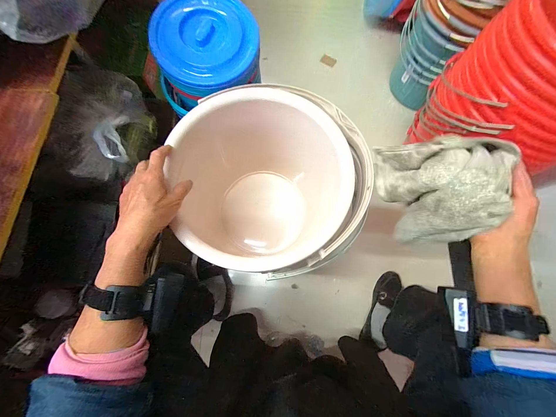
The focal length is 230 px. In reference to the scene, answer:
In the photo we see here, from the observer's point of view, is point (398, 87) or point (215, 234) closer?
point (215, 234)

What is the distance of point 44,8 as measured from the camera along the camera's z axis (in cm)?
34.1

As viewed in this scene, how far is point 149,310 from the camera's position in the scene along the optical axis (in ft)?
0.929

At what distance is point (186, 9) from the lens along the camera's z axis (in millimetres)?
487

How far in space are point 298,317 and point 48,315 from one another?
0.651 meters

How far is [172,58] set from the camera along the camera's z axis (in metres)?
0.488

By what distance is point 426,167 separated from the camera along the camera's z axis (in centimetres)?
34.4

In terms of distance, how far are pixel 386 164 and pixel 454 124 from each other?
294 millimetres

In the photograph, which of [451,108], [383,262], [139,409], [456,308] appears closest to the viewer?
[139,409]

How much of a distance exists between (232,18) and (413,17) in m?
0.685

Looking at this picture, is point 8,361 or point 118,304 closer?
point 118,304

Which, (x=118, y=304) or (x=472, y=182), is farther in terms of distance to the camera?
(x=472, y=182)

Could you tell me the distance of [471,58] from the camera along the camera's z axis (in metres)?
0.512

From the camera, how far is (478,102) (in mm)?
500

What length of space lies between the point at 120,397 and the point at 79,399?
3.6 cm

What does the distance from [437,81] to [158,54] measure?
683 millimetres

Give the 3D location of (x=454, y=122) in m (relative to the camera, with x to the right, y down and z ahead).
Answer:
(0.428, -0.210, 0.567)

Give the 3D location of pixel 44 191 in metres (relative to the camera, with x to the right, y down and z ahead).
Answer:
(-0.375, -0.028, 0.375)

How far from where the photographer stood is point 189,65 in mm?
495

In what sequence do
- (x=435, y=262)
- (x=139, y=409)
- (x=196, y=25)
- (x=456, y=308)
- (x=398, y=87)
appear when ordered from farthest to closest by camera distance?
1. (x=398, y=87)
2. (x=435, y=262)
3. (x=196, y=25)
4. (x=456, y=308)
5. (x=139, y=409)

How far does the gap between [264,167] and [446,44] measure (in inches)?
25.41

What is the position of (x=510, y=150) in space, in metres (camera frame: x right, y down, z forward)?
(0.320, -0.080, 0.322)

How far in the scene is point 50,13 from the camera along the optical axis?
0.351 metres
